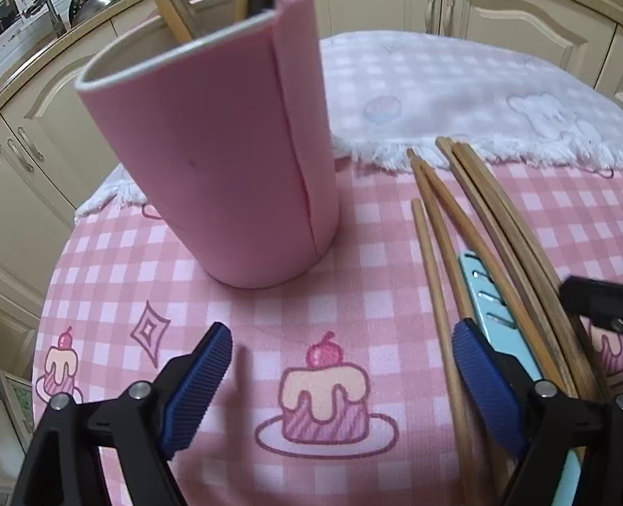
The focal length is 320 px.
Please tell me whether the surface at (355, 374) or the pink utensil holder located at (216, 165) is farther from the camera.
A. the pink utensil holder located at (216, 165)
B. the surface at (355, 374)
B.
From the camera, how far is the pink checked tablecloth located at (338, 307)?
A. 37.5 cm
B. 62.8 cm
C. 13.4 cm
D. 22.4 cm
C.
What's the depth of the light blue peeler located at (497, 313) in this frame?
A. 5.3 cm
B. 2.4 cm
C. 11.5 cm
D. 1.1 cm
C.
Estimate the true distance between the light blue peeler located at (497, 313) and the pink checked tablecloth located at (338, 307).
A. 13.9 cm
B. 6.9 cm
B.
